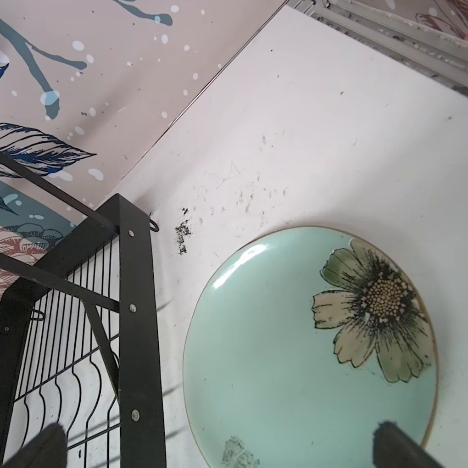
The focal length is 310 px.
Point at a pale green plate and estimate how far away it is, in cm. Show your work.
Pixel: (291, 392)
Edges: (183, 374), (436, 374)
Apparent span = 436 - 183 = 253 px
Real span ≈ 19.0 cm
Distance from the camera = focal length × real span / apparent span = 310 × 19.0 / 253 = 23.3 cm
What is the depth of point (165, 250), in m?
0.403
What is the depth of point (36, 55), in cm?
44.3
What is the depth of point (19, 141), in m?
0.509
